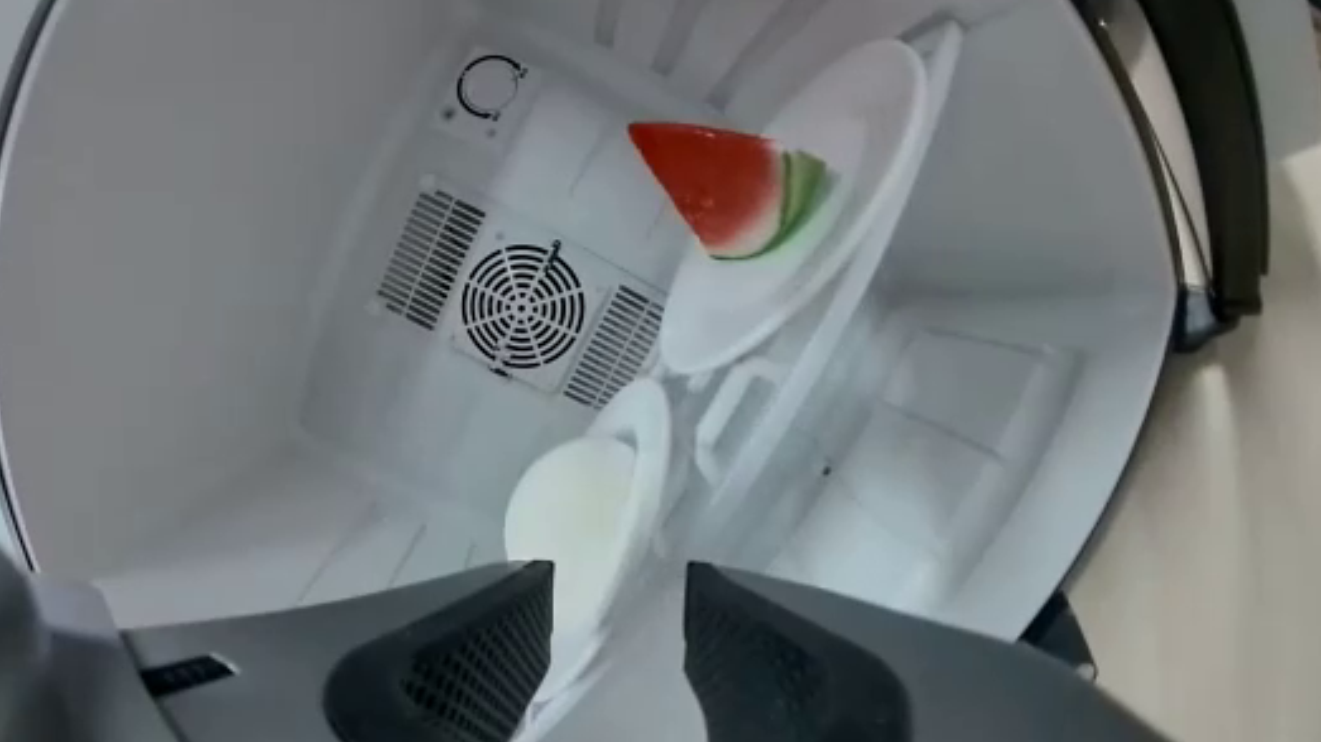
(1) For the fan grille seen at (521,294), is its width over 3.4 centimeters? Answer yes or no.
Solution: Yes
